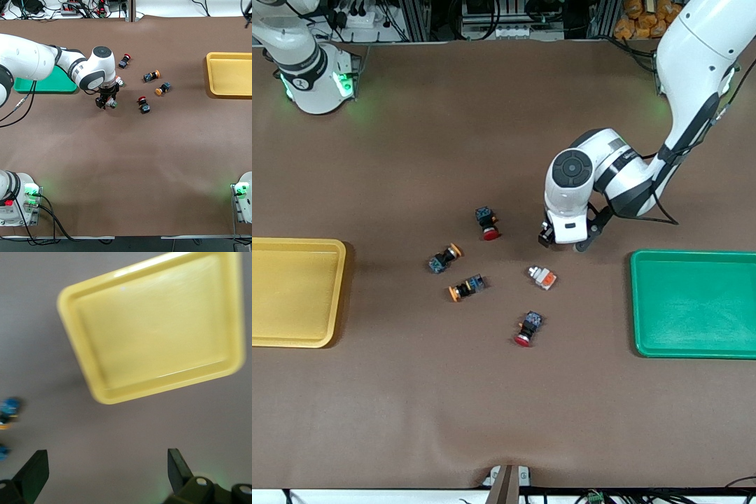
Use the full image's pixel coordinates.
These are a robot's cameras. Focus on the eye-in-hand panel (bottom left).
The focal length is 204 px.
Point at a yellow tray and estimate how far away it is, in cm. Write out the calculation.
Pixel: (157, 330)
Opposite edges: (71, 346), (243, 302)
Span in the image = sqrt((243 - 71)^2 + (346 - 302)^2) = 178 px
True span ≈ 35.4 cm
Distance = focal length * true span / span in the image = 204 * 35.4 / 178 = 40.6 cm
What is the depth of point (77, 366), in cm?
46.7
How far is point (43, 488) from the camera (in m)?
0.651
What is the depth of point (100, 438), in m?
0.556
